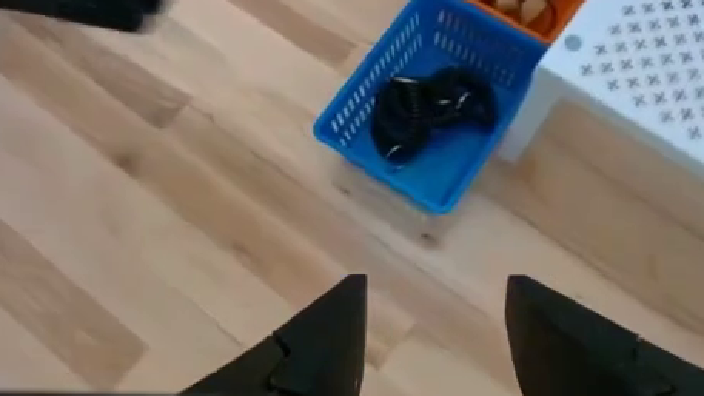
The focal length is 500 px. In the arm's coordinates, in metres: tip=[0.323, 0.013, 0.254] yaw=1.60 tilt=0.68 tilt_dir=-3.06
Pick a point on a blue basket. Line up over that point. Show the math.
Blue basket: pixel (442, 34)
Spot straight below the gripper: (421, 350)
Gap right in the image ≈ 0.021 m
Gap up in the image ≈ 0.248 m
Image right, in the arm's axes = (cos(yaw), sin(yaw)) = (cos(1.60), sin(1.60)) = (-0.029, 1.000)
Image up, in the arm's axes = (-sin(yaw), cos(yaw)) = (-1.000, -0.029)
Move = gap right × image right + gap up × image up = 0.021 × (-0.029, 1.000) + 0.248 × (-1.000, -0.029) = (-0.249, 0.014) m
Goal = tip + move = (0.323, 0.013) + (-0.249, 0.014) = (0.074, 0.027) m
Length of the move = √((-0.249)² + 0.014²) = 0.249 m
Already lined up (within 0.02 m)? 0.249 ≥ 0.02, so no
